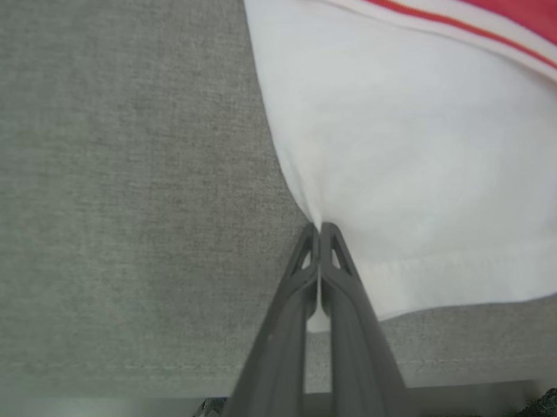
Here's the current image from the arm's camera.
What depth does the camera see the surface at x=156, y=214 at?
3.7 inches

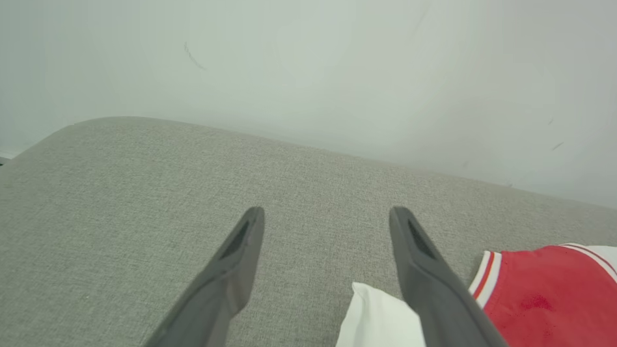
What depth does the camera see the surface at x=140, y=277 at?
7.9 inches

